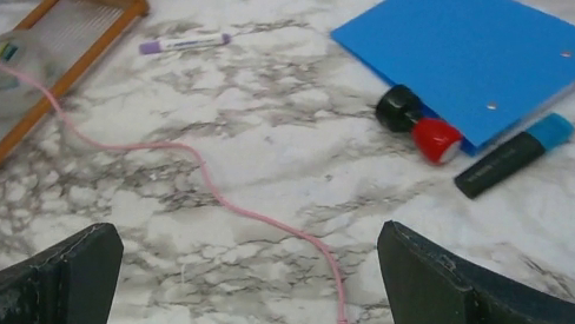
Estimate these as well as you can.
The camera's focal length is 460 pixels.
Q: Suppose the black highlighter @ 511,152 and the black knob @ 396,107 swapped positions. From the camera's view, which side of the black knob @ 396,107 would the black highlighter @ 511,152 sit on, left or right?
A: Left
Q: To centre the black knob @ 396,107 in the frame, would a left or right pan of the camera help?
A: Right
Q: In the camera's view, which way, left or right, should the black highlighter @ 511,152 be pushed to move it toward the gripper?
A: Left
